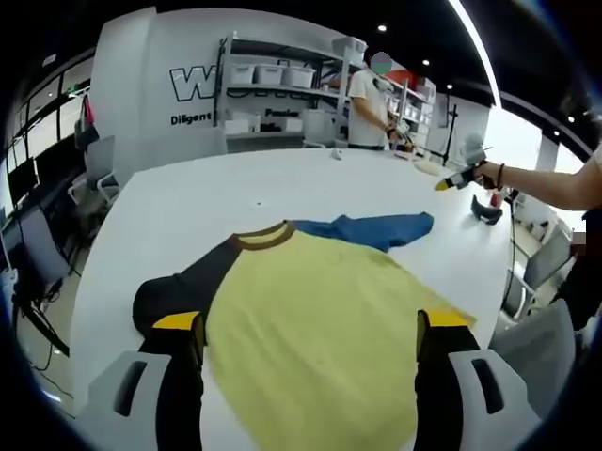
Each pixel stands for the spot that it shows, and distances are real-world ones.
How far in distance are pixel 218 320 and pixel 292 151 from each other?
98.8 cm

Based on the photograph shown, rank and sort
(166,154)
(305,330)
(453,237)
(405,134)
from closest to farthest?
(305,330) < (453,237) < (166,154) < (405,134)

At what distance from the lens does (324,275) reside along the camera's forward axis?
1.038 ft

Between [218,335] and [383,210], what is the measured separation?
50.7 centimetres

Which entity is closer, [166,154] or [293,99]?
[166,154]

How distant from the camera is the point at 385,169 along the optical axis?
96.3cm

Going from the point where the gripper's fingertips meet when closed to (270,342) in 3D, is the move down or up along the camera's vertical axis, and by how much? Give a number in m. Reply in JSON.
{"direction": "down", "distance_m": 0.094}

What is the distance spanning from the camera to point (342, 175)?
30.57 inches

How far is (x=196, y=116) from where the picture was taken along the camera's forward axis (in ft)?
6.31

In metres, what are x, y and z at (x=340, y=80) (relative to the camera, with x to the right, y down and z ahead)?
(0.468, -1.888, 2.066)

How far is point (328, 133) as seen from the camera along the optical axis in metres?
2.21

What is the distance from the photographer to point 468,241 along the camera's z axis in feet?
1.47

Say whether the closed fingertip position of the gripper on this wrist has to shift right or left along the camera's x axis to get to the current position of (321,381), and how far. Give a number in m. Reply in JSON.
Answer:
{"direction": "right", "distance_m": 0.021}

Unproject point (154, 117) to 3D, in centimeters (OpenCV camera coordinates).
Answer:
(-177.1, -126.5, 158.7)

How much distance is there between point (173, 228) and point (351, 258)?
38.6 centimetres

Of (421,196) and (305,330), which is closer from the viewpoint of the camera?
(305,330)

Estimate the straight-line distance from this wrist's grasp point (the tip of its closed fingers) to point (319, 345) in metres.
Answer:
0.14

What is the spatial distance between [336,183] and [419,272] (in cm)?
44.2

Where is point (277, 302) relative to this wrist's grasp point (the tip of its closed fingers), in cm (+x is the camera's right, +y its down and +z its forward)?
(-3.6, 5.8, 14.0)

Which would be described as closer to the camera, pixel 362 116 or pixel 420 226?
pixel 420 226

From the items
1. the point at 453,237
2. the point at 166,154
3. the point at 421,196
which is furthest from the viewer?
the point at 166,154

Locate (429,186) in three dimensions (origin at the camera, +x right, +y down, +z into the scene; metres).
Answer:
(0.617, -0.192, 0.838)

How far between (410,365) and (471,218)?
2.307 ft

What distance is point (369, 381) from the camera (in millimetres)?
173

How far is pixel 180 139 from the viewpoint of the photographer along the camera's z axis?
84.4 cm

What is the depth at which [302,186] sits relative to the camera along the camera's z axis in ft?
2.08

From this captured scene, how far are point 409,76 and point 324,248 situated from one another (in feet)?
17.20
